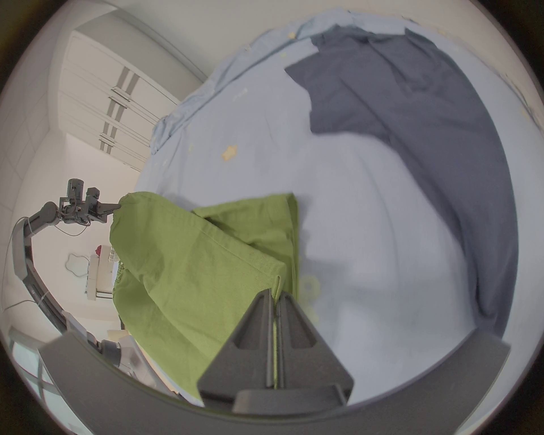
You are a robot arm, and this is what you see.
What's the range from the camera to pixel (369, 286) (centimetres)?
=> 8.5 cm
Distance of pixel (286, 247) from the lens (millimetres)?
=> 118 mm
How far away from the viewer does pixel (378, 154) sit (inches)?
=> 4.2 in
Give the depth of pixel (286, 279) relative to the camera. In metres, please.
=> 0.109 m
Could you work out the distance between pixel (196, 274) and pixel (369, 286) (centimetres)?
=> 16.3 cm
